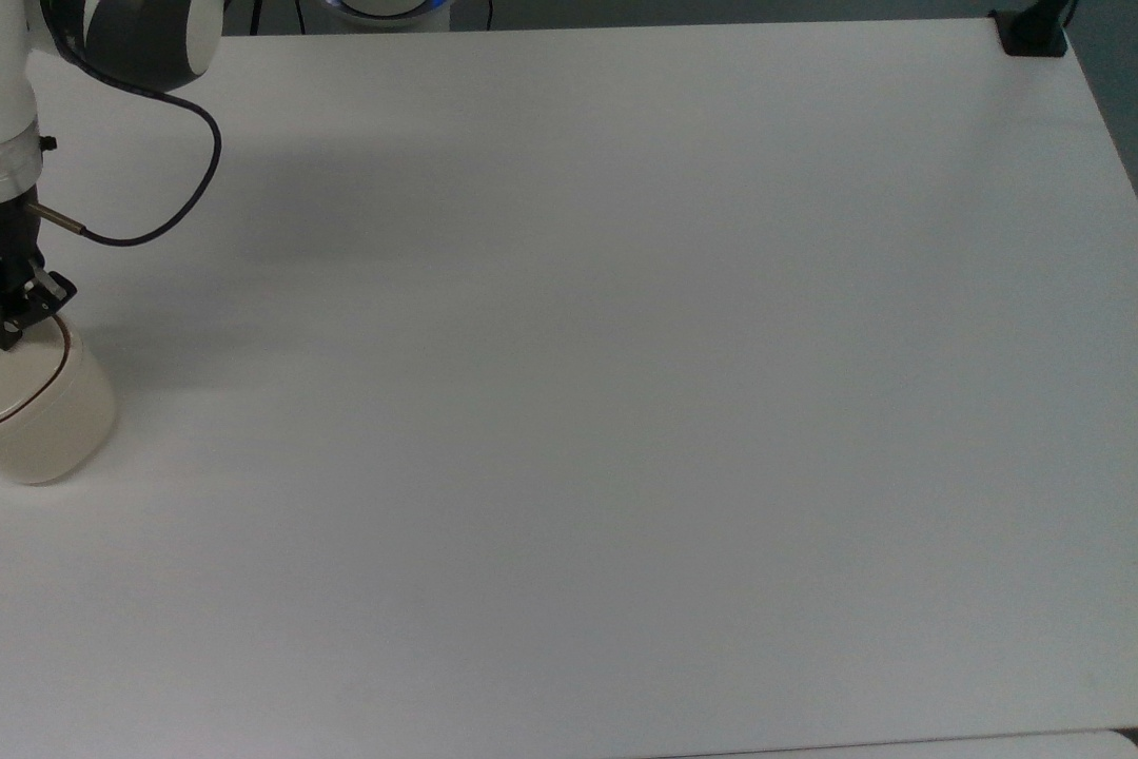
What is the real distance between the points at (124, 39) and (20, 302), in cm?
25.2
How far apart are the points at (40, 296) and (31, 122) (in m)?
0.146
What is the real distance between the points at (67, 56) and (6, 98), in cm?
5.9
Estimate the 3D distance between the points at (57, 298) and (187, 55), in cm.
21.4
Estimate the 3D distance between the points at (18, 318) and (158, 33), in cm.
26.4
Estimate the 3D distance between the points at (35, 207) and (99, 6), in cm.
15.6
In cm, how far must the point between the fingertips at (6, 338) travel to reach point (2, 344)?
1.5
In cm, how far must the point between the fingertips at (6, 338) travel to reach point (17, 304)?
5.5
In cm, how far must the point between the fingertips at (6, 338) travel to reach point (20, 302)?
5.6
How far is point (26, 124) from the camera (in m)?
0.592
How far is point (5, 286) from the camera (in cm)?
69.2
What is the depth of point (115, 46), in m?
0.578
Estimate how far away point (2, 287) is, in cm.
69.1
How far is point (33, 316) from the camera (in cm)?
70.3
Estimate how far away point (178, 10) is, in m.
0.573
